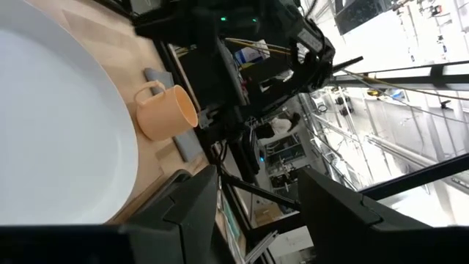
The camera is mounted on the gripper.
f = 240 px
From the camera's view, is it false that the cup near (166, 114) is to the right of the gripper?
[A] yes
[B] no
Answer: A
Say the white plate near (69, 154) is blown leftward. Does it drift toward the edge or the middle of the image?
[A] the middle
[B] the edge
Answer: B
